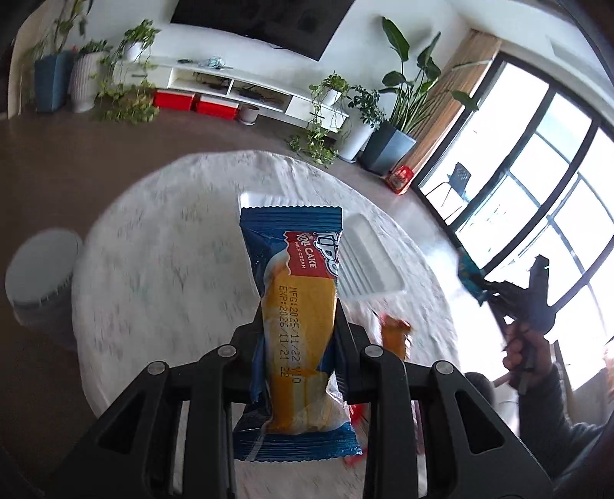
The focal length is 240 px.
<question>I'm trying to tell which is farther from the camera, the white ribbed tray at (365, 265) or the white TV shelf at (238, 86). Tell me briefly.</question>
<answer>That would be the white TV shelf.</answer>
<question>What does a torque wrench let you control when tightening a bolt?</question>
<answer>It lets you control how much turning force is applied to the bolt.</answer>
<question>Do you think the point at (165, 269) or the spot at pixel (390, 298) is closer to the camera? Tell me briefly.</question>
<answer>The point at (165, 269), I think.</answer>
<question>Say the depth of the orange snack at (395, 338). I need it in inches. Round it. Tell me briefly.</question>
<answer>Estimated at 11 in.</answer>
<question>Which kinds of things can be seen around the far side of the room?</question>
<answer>Potted plants, a wall-mounted screen, a low white shelf, red boxes and large windows.</answer>
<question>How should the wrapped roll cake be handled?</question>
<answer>Hold it gently, because squeezing hard could crush the soft cake or burst the wrapper.</answer>
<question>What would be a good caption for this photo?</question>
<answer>A black gripper holds a packaged snack above a pale table in a bright living room.</answer>
